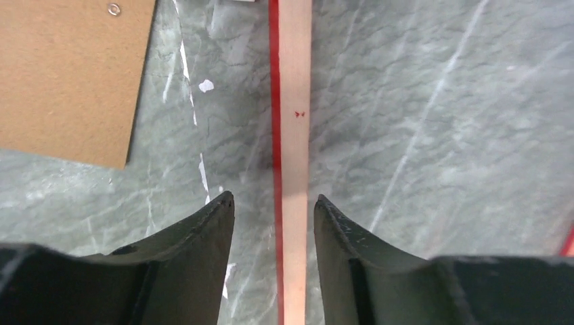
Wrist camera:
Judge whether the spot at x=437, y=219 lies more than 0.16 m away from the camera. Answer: yes
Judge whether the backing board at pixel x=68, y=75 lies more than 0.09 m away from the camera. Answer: yes
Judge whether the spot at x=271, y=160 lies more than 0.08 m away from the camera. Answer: yes
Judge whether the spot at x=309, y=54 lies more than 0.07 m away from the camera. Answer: yes
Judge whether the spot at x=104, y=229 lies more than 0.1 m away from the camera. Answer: yes
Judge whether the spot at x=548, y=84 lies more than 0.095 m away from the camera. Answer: yes
